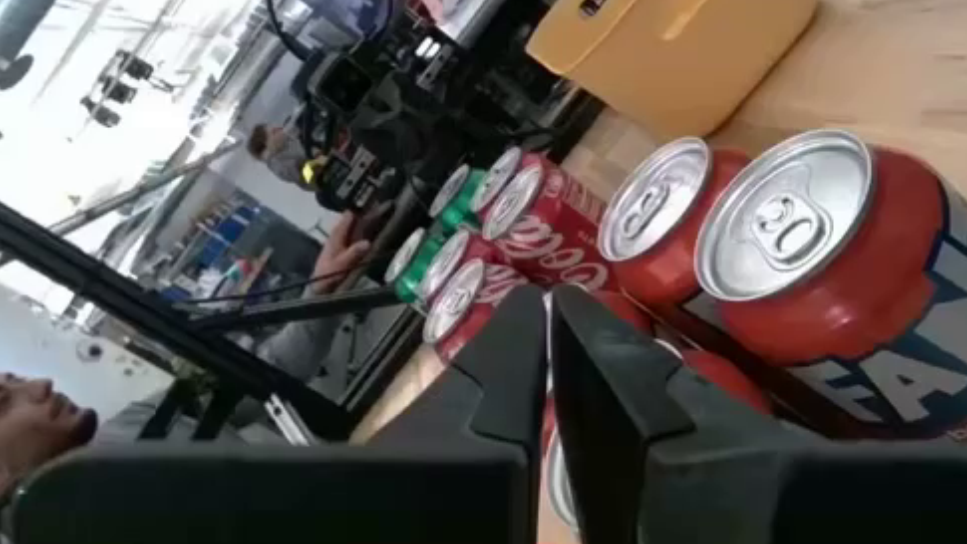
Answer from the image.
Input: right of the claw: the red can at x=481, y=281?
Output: no
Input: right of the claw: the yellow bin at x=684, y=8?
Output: yes
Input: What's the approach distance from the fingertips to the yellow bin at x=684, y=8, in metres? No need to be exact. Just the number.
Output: 0.36
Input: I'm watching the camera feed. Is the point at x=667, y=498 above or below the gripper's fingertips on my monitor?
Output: below
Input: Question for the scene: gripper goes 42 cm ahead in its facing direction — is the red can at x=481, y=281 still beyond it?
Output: no
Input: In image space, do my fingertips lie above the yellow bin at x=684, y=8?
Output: no
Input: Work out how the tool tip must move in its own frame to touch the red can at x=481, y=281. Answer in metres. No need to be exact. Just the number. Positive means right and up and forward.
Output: [-0.01, -0.10, 0.21]
